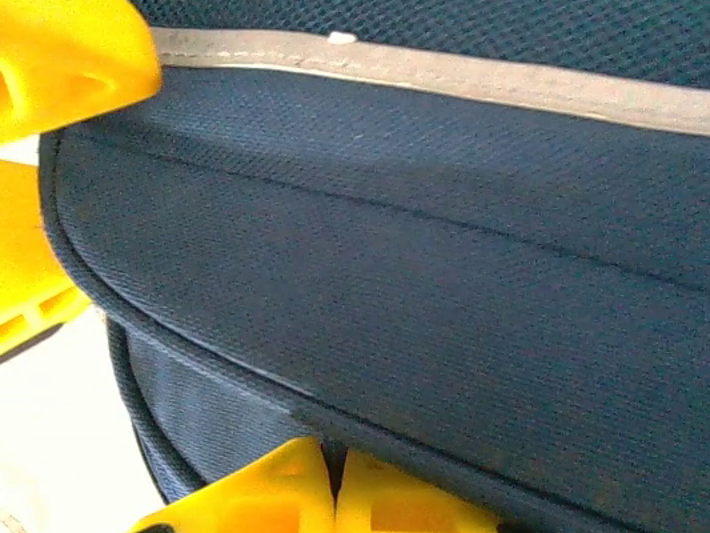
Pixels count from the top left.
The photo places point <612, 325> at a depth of 7.0 centimeters.
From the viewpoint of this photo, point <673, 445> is 6.4 centimeters away.
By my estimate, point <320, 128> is 8.4 centimeters from the camera.
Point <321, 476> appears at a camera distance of 7.6 centimeters.
